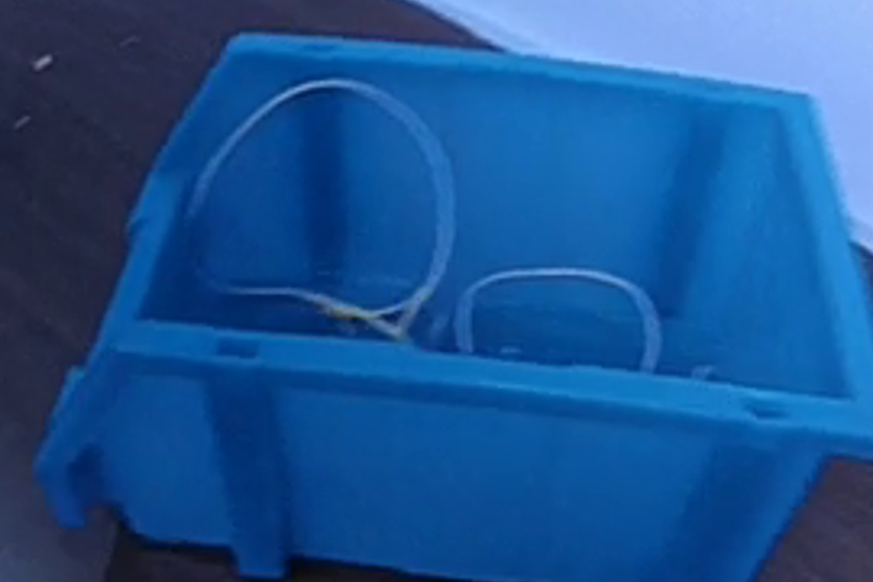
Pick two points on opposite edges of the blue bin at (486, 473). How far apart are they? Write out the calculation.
Physical size ≈ 17.6 cm
Opposite edges: (453, 581), (515, 55)
Apparent size = √((515 − 453)² + (581 − 55)²) = 530 px
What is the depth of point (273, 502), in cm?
32.5
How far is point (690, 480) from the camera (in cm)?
28.9
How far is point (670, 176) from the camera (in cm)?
36.8
